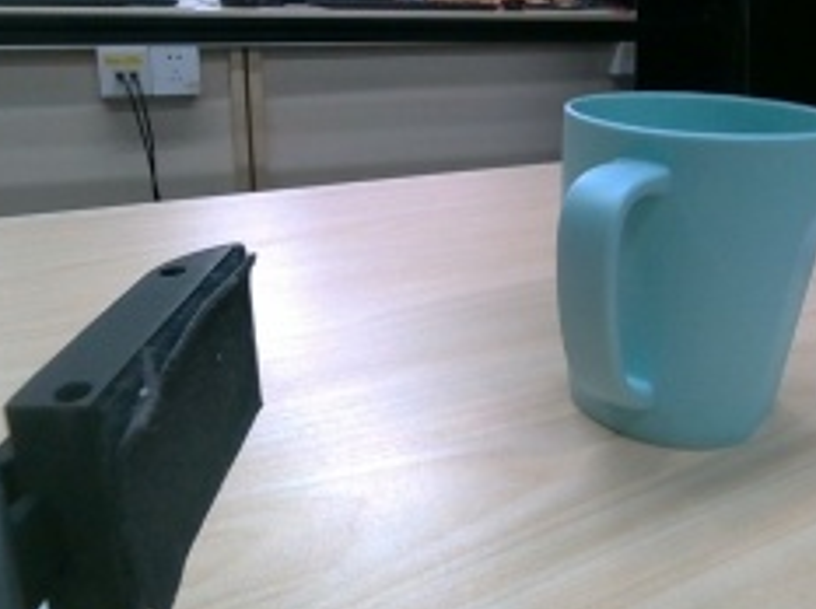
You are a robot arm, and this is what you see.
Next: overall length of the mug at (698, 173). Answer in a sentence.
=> My estimate is 126 mm.
